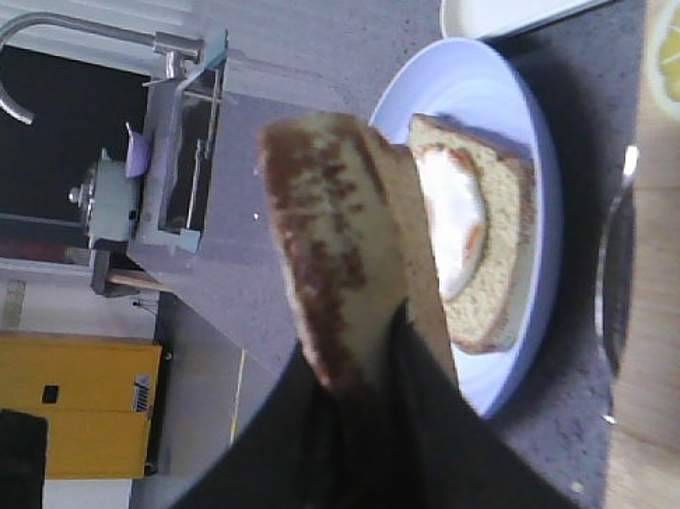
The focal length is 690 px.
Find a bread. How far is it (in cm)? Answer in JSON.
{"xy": [347, 217], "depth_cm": 9.8}
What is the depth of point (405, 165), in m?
0.142
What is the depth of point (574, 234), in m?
0.317
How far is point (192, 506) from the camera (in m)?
0.066
